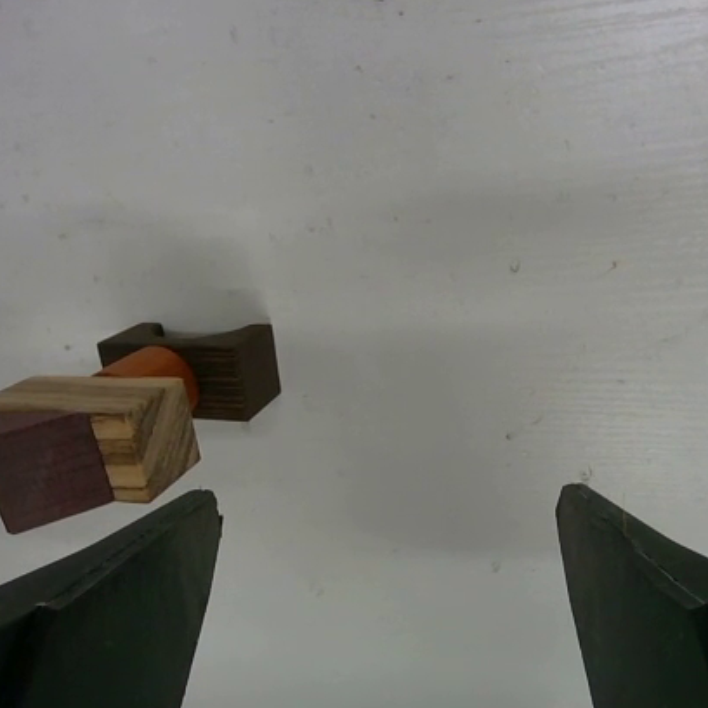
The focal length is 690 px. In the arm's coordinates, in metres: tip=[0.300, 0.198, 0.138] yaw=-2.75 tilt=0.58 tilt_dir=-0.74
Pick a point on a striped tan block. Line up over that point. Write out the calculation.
Striped tan block: pixel (139, 417)
Where the gripper would land: (479, 361)
Gap right in the image ≈ -0.080 m
Gap up in the image ≈ 0.002 m
Image right, in the arm's axes = (cos(yaw), sin(yaw)) = (cos(-2.75), sin(-2.75)) = (-0.924, -0.382)
Image up, in the arm's axes = (-sin(yaw), cos(yaw)) = (0.382, -0.924)
Move = gap right · image right + gap up · image up = -0.080 · (-0.924, -0.382) + 0.002 · (0.382, -0.924) = (0.075, 0.029) m
Goal = tip + move = (0.300, 0.198) + (0.075, 0.029) = (0.375, 0.227) m
Distance to move = √(0.075² + 0.029²) = 0.080 m
Lined up before the move (within 0.02 m)? 0.080 ≥ 0.02, so no
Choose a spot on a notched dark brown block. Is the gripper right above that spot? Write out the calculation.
Notched dark brown block: pixel (231, 363)
Where the gripper would land: (479, 361)
Gap right in the image ≈ -0.082 m
Gap up in the image ≈ 0.003 m
Image right, in the arm's axes = (cos(yaw), sin(yaw)) = (cos(-2.75), sin(-2.75)) = (-0.924, -0.382)
Image up, in the arm's axes = (-sin(yaw), cos(yaw)) = (0.382, -0.924)
Move = gap right · image right + gap up · image up = -0.082 · (-0.924, -0.382) + 0.003 · (0.382, -0.924) = (0.077, 0.029) m
Goal = tip + move = (0.300, 0.198) + (0.077, 0.029) = (0.377, 0.227) m
Distance to move = √(0.077² + 0.029²) = 0.082 m
Lined up (within 0.02 m)? 0.082 ≥ 0.02, so no
